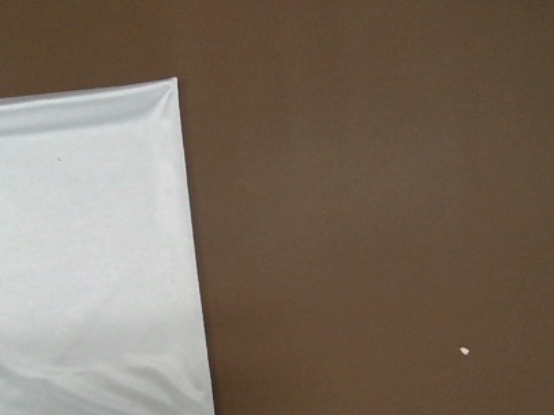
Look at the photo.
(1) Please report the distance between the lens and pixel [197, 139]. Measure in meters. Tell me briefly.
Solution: From the viewpoint of this photo, pixel [197, 139] is 0.628 meters away.
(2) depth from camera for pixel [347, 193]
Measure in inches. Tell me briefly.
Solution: Pixel [347, 193] lies at roughly 24.6 inches from the camera.
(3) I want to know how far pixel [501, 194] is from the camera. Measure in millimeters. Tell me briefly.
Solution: The camera sees pixel [501, 194] at a depth of 627 millimeters.
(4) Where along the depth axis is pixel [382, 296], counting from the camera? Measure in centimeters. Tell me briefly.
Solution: The estimated depth of pixel [382, 296] from the camera is 61.8 centimeters.
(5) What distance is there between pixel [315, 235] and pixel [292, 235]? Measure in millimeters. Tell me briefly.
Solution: A straight line from pixel [315, 235] to pixel [292, 235] would be 27 millimeters long.
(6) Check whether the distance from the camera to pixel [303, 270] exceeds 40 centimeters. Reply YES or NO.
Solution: YES.
